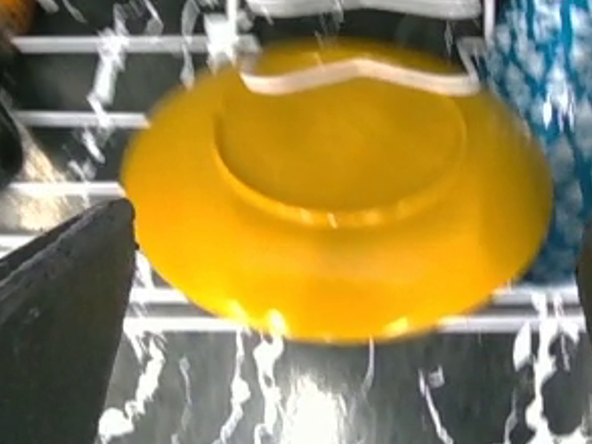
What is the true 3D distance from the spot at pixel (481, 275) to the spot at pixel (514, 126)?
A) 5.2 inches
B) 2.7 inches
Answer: B)
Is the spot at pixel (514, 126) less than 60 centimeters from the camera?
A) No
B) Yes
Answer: B)
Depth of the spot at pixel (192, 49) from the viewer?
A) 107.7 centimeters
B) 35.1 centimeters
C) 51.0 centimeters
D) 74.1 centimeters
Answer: B)
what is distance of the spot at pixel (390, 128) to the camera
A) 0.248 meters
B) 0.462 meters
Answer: A)
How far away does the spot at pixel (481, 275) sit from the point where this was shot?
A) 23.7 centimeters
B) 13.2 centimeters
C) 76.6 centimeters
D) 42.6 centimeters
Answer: A)
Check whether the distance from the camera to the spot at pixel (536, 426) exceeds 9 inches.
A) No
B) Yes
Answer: B)
